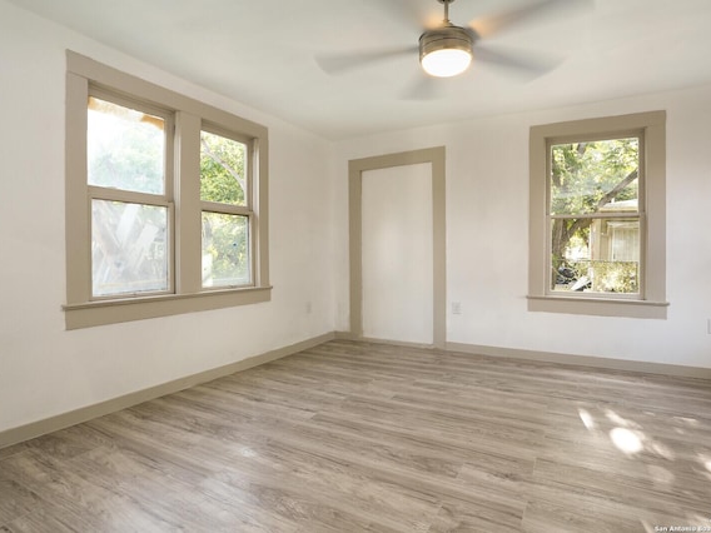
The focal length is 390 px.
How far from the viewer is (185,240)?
3.26 m

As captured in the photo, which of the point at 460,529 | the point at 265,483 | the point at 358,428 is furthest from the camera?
the point at 358,428

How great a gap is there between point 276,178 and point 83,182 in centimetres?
190

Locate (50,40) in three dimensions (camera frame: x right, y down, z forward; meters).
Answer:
(-1.89, -1.40, 2.46)

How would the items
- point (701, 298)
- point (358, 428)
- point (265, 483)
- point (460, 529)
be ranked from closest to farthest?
point (460, 529) < point (265, 483) < point (358, 428) < point (701, 298)

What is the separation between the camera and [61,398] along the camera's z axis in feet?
8.22

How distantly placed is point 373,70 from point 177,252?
2.15 metres

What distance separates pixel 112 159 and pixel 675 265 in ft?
15.5

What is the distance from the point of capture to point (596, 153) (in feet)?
12.5

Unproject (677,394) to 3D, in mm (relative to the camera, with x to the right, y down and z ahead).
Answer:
(2477, 986, 2948)

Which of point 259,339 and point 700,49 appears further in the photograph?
point 259,339

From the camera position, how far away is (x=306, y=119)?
14.0 ft

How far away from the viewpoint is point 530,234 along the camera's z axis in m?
3.99

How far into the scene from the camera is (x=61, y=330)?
8.26ft

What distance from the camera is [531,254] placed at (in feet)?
13.1

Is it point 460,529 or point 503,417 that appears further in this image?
point 503,417

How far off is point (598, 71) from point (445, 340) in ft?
9.53

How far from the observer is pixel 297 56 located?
2.88m

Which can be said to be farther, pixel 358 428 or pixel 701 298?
pixel 701 298

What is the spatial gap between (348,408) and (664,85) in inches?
149

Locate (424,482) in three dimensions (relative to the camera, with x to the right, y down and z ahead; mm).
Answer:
(328, 1013, 1825)

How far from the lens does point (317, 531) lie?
1514 mm

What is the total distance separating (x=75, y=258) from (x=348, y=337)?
318cm
